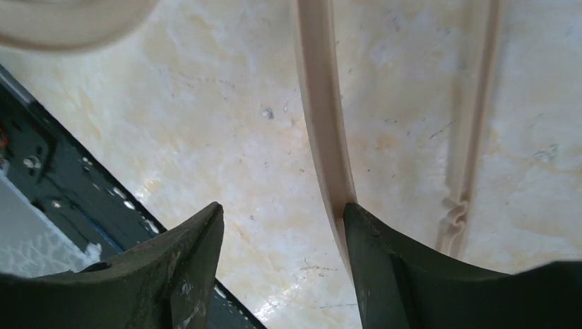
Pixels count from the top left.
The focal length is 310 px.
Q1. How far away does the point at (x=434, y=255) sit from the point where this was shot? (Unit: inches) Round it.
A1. 3

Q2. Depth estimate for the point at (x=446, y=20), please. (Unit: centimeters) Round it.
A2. 17

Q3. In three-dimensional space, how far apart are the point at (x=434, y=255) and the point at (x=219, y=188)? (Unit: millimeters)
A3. 203

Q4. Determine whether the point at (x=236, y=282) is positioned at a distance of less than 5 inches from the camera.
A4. No

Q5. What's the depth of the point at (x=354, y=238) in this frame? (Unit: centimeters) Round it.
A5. 13

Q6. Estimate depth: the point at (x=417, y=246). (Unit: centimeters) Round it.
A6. 9

